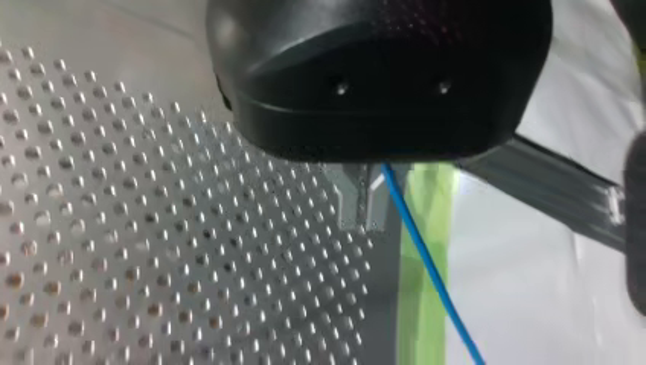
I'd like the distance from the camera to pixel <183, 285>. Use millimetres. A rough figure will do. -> Around 311 millimetres.
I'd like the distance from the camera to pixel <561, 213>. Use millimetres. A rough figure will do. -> Around 534 millimetres.
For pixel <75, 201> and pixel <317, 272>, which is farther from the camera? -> Pixel <317, 272>.
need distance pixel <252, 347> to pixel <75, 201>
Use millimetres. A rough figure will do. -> Around 150 millimetres.
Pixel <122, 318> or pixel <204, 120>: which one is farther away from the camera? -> Pixel <204, 120>.
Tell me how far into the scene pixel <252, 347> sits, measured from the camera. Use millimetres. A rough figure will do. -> Around 319 millimetres.
